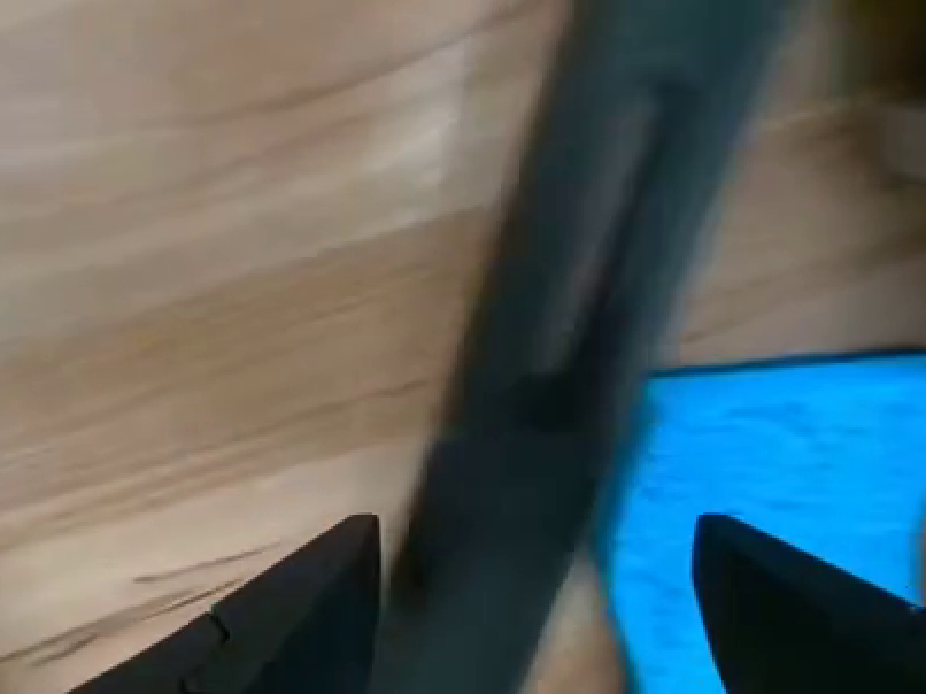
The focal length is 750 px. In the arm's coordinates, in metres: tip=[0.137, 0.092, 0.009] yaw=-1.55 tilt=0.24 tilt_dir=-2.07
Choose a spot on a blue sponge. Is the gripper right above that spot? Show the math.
Blue sponge: pixel (803, 446)
Where the gripper would land: (507, 455)
Gap right in the image ≈ 0.060 m
Gap up in the image ≈ -0.005 m
Image right, in the arm's axes = (cos(yaw), sin(yaw)) = (cos(-1.55), sin(-1.55)) = (0.021, -1.000)
Image up, in the arm's axes = (-sin(yaw), cos(yaw)) = (1.000, 0.021)
Move = gap right × image right + gap up × image up = 0.060 × (0.021, -1.000) + (-0.005) × (1.000, 0.021) = (-0.004, -0.060) m
Goal = tip + move = (0.137, 0.092) + (-0.004, -0.060) = (0.133, 0.032) m
Length of the move = √((-0.004)² + (-0.060)²) = 0.060 m
Lined up (within 0.02 m)? 0.060 ≥ 0.02, so no
